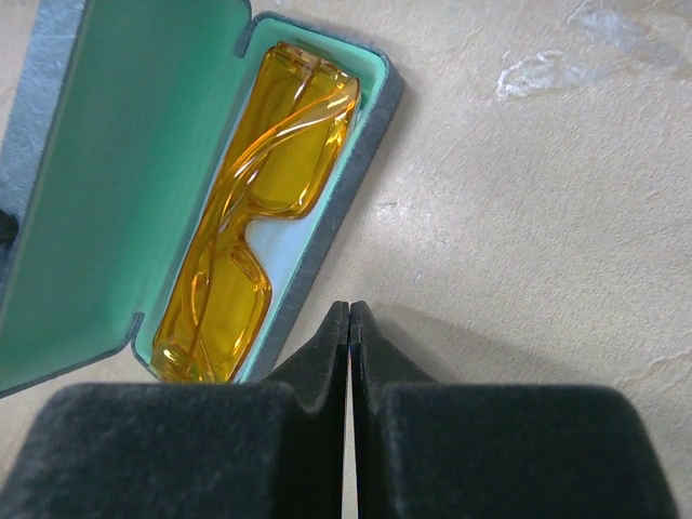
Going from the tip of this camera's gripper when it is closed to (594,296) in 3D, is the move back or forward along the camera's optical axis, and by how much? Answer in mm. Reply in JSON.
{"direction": "back", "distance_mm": 21}

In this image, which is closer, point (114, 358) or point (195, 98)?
point (195, 98)

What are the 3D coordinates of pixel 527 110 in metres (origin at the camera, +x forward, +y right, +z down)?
(0.137, 0.056, -0.050)

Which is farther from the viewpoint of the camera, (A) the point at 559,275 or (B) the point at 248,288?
(B) the point at 248,288

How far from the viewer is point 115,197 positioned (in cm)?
14.8

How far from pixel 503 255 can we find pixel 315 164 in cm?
7.6

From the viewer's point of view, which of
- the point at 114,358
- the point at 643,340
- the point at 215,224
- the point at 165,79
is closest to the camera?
the point at 643,340

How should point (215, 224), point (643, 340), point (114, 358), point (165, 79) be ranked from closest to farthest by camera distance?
point (643, 340)
point (165, 79)
point (215, 224)
point (114, 358)

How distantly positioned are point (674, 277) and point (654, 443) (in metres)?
0.049

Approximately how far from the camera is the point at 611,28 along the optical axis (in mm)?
126

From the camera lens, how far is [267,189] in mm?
169

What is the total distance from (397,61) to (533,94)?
0.051 metres

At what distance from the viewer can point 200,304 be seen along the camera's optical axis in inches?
7.19

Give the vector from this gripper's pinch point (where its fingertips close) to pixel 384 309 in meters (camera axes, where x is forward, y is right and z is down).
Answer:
(0.010, 0.013, 0.001)

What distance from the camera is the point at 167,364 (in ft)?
0.613

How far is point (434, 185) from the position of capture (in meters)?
0.151

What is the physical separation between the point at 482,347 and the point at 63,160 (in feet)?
0.468

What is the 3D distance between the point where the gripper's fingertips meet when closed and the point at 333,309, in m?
0.015

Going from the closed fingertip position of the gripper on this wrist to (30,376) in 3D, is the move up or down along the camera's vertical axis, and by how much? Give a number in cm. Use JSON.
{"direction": "down", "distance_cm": 2.4}

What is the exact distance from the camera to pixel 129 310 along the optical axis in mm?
186

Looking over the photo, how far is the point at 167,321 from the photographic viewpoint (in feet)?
0.622

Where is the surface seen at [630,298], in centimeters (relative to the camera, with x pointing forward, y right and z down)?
(12.4, 8.2, 1.0)

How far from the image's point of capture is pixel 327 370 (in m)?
0.086

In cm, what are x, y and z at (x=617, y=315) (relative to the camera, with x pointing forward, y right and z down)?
(12.6, 7.9, 1.5)

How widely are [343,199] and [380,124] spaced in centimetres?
3.0

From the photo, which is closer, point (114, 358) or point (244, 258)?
point (244, 258)

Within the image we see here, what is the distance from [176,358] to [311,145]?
11.0cm
